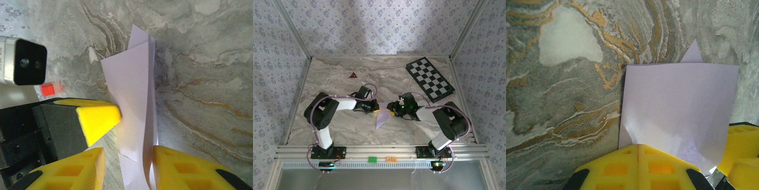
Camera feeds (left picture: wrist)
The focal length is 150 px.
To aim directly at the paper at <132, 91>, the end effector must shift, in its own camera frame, up.
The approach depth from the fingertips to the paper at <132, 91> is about 4 centimetres.
